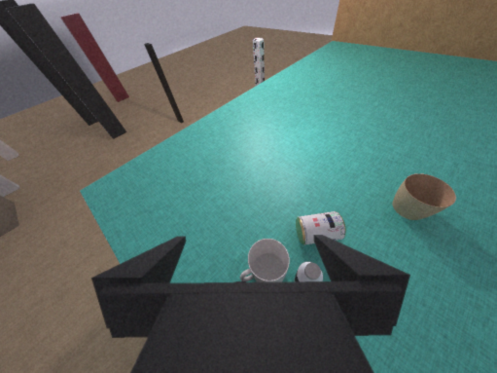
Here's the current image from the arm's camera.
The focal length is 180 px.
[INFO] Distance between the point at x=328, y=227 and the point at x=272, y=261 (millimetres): 168
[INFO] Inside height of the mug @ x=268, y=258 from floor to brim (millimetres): 92
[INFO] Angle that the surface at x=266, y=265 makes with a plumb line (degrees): 90
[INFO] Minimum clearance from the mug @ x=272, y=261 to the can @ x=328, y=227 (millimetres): 63
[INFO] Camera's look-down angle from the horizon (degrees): 52
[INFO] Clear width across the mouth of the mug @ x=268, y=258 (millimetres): 88
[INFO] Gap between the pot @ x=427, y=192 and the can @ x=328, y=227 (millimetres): 180
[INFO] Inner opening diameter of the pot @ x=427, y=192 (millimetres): 105
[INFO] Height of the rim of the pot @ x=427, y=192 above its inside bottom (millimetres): 88
